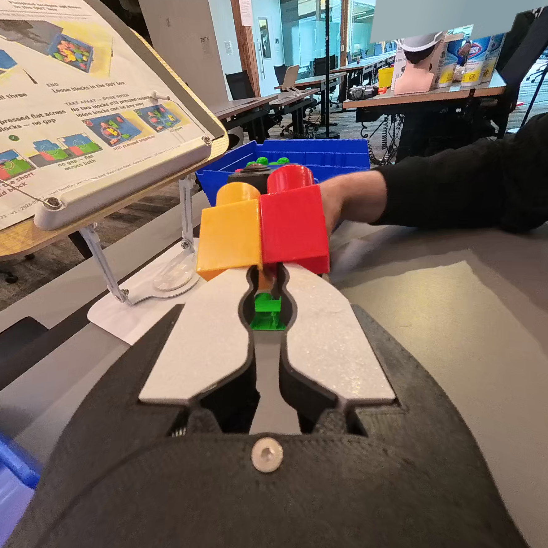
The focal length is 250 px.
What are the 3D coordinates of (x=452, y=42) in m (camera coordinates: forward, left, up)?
(1.322, -0.906, 1.172)

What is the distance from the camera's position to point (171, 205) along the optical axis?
276.3 centimetres

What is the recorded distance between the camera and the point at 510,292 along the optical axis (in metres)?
0.29

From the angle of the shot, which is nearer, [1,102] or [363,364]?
[363,364]

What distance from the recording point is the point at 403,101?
1.38m

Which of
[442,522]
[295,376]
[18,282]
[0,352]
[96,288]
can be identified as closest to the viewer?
[442,522]

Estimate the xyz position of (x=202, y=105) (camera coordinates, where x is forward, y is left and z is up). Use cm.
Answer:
(37.2, 10.5, 24.6)

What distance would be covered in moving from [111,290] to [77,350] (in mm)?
84

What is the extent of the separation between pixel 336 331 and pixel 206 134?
14.25 inches

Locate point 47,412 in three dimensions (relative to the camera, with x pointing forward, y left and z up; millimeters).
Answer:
(250, 234, -144)

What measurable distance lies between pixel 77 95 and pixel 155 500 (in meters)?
0.37

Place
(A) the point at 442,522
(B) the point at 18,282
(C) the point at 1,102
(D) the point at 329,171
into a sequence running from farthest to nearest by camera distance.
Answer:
1. (B) the point at 18,282
2. (D) the point at 329,171
3. (C) the point at 1,102
4. (A) the point at 442,522

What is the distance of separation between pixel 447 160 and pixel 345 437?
1.355 feet

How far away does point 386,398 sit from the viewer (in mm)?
63

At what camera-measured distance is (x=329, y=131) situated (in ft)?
12.65

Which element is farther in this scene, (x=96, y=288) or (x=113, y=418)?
(x=96, y=288)

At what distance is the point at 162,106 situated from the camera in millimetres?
328

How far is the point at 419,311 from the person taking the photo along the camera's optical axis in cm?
28.8

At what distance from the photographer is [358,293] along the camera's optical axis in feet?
1.06

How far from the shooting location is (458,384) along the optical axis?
22.1cm

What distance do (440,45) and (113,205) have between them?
183.0 centimetres

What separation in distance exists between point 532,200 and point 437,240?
0.359ft

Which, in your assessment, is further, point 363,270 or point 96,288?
point 96,288
